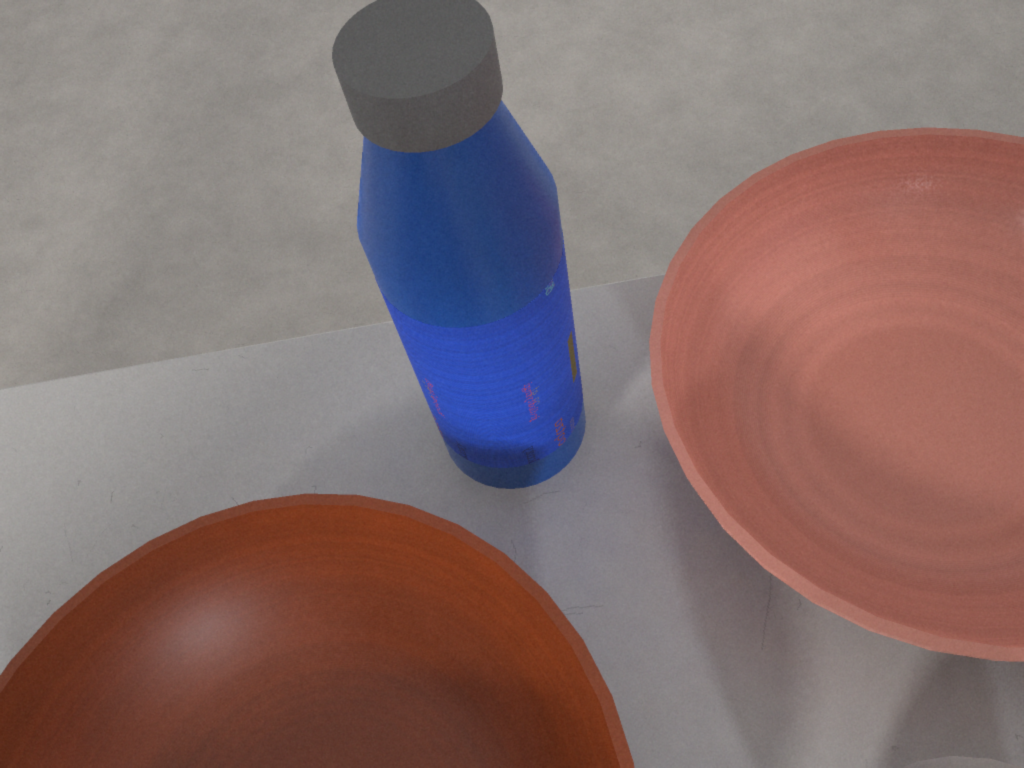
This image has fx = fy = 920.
(1) Report the depth value at pixel column 531, row 124. (Unit: cm)
Solution: 140.3
(2) Of the bottle at column 464, row 237 and pixel column 540, row 737, which one is farther from the camera?
Solution: pixel column 540, row 737
(3) Estimate depth: pixel column 452, row 162. (Unit: cm)
Solution: 17.6
